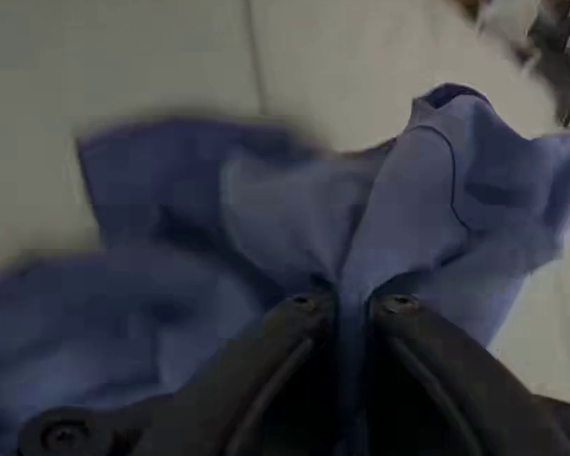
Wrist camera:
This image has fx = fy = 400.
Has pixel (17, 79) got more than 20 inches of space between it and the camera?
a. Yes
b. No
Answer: b
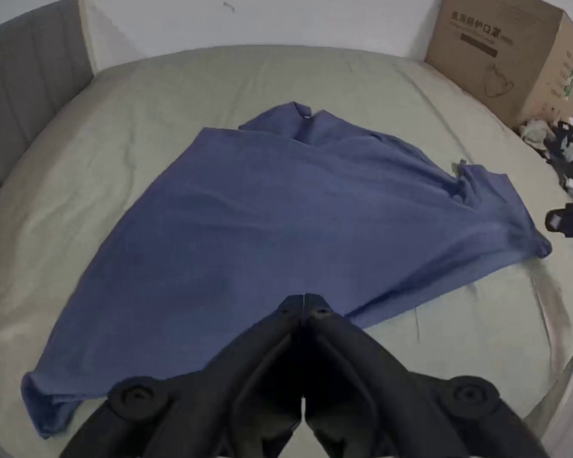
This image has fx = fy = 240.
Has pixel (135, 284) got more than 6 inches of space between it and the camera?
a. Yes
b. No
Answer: a
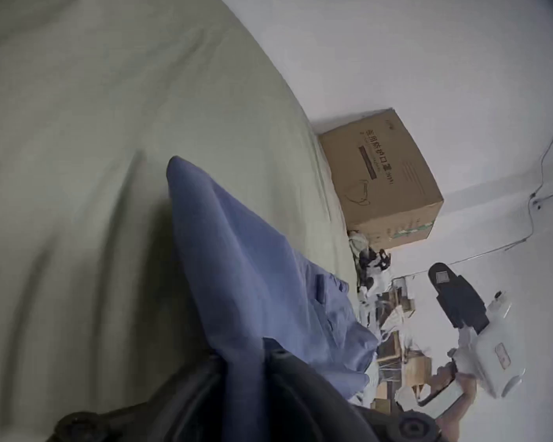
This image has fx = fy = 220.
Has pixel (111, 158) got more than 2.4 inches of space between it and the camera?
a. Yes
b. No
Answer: a
